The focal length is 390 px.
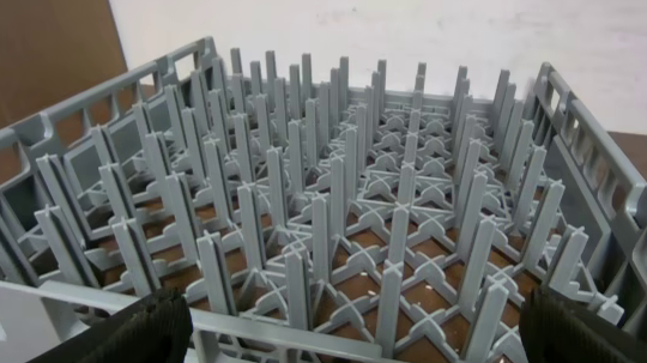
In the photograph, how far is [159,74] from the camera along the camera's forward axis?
0.49 m

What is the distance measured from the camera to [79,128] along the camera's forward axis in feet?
1.30

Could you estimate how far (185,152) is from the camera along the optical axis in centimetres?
45.9

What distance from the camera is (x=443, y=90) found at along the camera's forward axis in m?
0.57

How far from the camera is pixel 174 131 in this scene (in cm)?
49.2

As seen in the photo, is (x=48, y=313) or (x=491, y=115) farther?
(x=491, y=115)

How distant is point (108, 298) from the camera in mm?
186

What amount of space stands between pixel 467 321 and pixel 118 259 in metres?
0.28

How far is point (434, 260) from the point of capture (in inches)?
12.00

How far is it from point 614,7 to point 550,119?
0.621 ft

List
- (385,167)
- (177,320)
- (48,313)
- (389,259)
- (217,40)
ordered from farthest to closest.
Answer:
(217,40), (385,167), (389,259), (48,313), (177,320)

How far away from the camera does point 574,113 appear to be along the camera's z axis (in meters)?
0.36

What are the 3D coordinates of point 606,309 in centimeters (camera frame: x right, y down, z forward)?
(14.5, 6.6, 18.9)

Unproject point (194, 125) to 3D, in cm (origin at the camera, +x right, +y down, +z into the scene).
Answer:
(-14.6, -6.4, 45.2)

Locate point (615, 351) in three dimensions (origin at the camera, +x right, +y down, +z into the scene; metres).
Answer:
(0.048, 0.028, 0.061)

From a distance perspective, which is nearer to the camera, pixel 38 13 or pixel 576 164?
pixel 576 164

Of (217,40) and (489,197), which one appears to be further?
(217,40)

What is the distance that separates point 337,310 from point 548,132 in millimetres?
328

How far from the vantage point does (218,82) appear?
1.943ft

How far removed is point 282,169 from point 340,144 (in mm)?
161

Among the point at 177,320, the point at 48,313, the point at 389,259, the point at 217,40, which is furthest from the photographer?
the point at 217,40

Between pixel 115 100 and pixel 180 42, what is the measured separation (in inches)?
10.31

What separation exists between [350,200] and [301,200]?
0.155 ft
